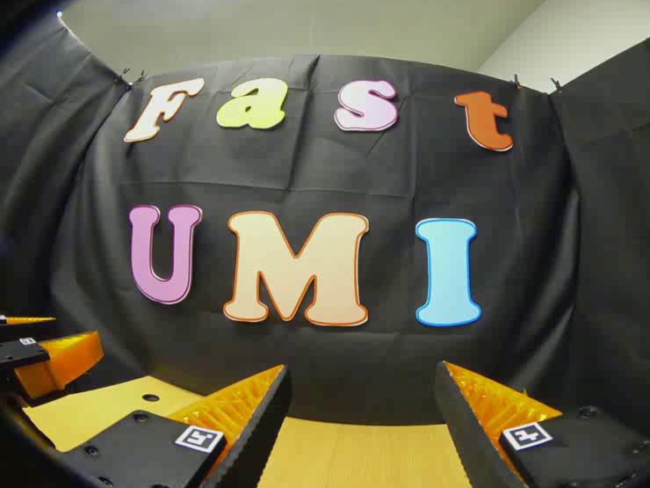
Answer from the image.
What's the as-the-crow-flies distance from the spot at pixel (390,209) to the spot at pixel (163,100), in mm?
997
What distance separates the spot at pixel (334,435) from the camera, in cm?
54.7
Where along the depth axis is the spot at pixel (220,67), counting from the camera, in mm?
854
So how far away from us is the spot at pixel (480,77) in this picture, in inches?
31.0
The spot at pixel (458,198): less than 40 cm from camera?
No
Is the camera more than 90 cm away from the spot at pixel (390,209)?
No
